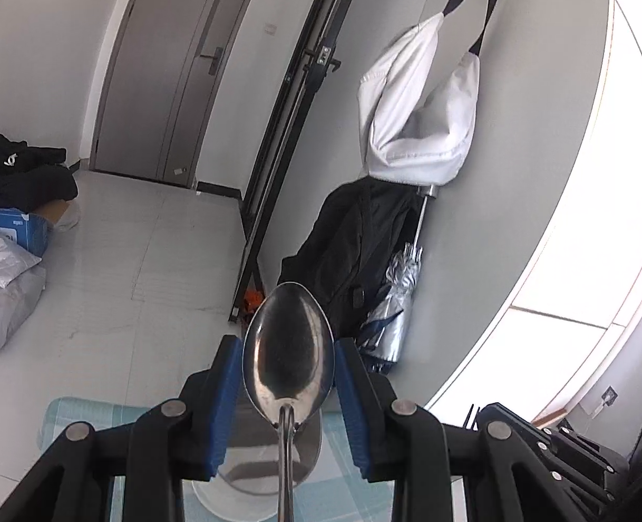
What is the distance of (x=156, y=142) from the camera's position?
204.2 centimetres

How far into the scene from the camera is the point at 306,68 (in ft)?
2.706

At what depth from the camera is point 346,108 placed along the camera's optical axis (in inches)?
35.89

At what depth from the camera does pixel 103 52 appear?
1.517 metres

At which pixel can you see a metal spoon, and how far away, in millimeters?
[289, 367], 115 millimeters

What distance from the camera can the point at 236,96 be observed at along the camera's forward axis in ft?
6.742

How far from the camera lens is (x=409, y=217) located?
1.751 feet

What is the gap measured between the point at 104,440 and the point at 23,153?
1.317 m

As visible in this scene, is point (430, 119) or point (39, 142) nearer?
point (430, 119)

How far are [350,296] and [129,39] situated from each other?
2.336m

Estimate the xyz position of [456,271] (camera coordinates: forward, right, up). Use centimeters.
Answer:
(47.7, 21.2, -1.5)

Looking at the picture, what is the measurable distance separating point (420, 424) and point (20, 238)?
131.8 cm

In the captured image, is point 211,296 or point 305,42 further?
point 305,42

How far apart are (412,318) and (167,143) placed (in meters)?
2.212

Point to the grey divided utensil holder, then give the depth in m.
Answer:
(257, 467), 0.239 m

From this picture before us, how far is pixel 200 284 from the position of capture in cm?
131.6

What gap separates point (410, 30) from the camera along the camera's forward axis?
1.306 ft

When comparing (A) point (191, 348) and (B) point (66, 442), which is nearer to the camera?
(B) point (66, 442)

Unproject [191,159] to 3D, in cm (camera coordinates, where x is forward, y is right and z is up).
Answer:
(219.9, -95.0, 76.4)
